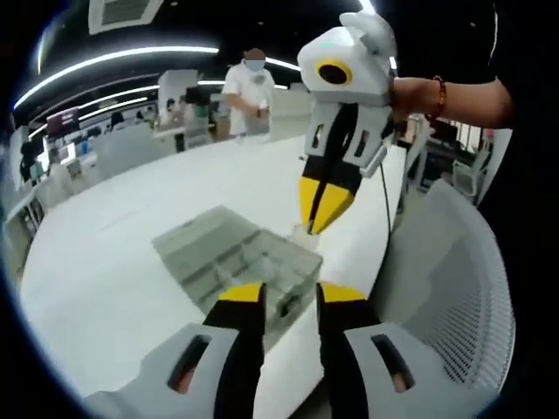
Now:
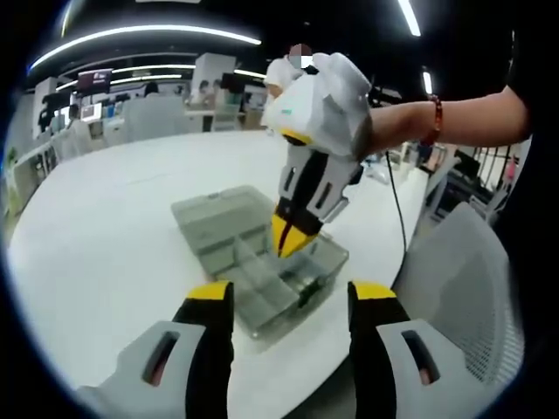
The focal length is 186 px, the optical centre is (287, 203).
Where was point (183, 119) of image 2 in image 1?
[155, 142]
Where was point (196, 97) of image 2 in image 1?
[164, 117]
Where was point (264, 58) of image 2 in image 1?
[224, 65]
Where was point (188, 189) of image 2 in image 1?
[167, 218]
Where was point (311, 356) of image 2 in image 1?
[303, 361]
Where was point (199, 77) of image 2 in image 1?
[164, 96]
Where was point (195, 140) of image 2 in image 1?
[170, 162]
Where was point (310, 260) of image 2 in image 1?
[284, 272]
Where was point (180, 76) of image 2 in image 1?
[146, 98]
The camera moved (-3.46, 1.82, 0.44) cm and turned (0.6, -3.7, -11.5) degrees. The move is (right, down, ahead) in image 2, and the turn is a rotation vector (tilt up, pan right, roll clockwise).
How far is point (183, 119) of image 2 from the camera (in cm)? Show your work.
Match in image 1: (155, 142)
Lens distortion: too large to triangulate
Depth ≈ 102.4 cm
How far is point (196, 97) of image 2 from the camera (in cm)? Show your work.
Match in image 1: (164, 117)
Lens distortion: too large to triangulate
Depth ≈ 307.3 cm
